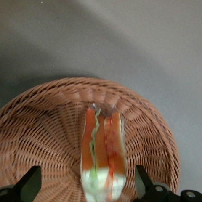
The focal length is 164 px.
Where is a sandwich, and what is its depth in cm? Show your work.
Position in the image: (102, 156)
Edges: (80, 152), (125, 152)
Size in the image = 125 - 80 = 45 px
True size ≈ 5.5 cm
Depth = focal length × true size / size in the image = 164 × 5.5 / 45 = 20.0 cm
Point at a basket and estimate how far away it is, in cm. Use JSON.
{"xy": [38, 139], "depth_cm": 24.8}
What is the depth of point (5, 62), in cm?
24.5
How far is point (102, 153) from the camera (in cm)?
19.6
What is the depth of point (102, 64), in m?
0.267
